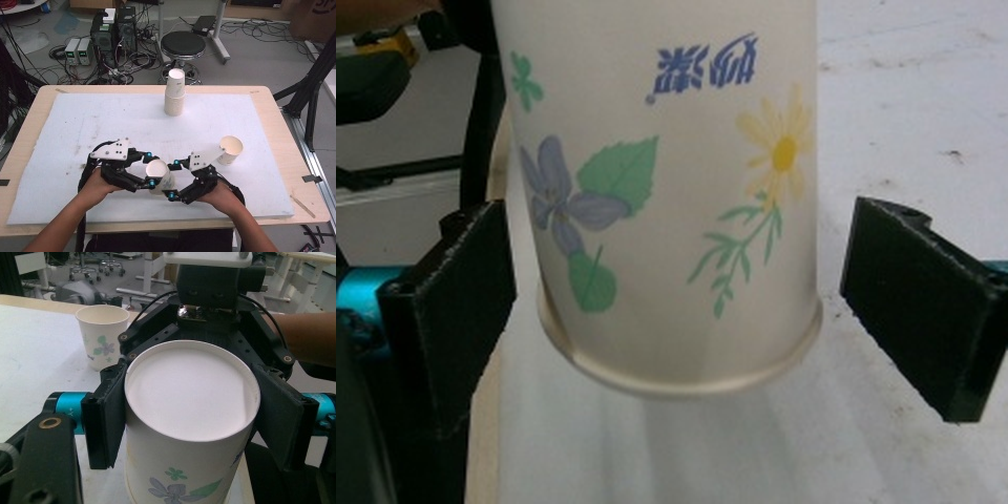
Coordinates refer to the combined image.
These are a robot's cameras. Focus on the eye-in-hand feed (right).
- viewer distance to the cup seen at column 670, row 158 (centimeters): 7.7
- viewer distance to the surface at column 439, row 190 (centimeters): 128.8
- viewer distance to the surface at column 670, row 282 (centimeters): 8.6
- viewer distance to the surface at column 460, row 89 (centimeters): 167.1
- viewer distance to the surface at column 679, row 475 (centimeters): 15.6
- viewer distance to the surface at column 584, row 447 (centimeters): 16.4
